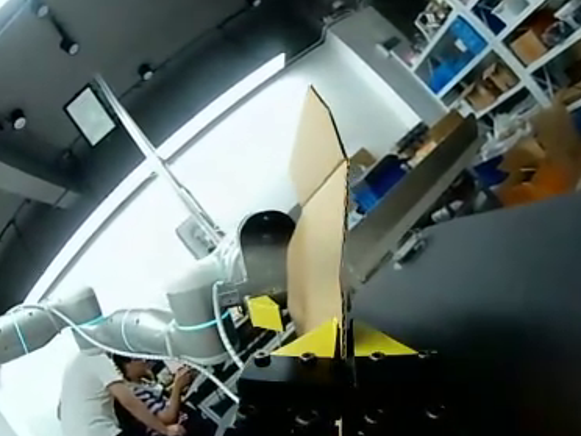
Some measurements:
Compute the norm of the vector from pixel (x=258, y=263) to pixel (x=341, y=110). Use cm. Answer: Close to 349.3 cm.
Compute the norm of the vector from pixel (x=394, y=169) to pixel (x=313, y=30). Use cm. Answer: Close to 238.2 cm.
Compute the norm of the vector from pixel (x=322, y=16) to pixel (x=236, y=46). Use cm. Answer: Close to 110.0 cm.
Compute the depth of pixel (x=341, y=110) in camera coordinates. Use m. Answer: About 3.557 m from the camera.
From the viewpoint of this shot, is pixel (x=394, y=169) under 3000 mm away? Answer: yes
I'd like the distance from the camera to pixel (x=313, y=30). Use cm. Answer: Its depth is about 351.1 cm.
